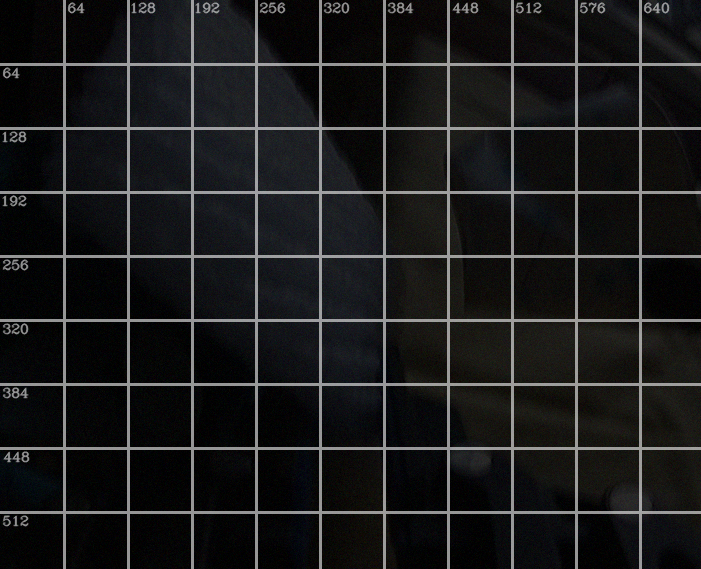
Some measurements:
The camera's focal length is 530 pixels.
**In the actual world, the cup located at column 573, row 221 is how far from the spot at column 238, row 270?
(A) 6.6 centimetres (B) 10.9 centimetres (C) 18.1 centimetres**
B

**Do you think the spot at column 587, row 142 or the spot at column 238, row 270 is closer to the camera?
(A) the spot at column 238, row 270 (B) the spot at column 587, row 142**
A

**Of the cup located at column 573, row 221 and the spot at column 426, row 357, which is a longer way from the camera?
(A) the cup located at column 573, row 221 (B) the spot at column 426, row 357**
B

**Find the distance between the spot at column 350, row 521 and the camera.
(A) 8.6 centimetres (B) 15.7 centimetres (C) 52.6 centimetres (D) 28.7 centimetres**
B

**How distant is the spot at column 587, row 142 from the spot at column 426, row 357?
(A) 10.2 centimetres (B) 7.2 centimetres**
A

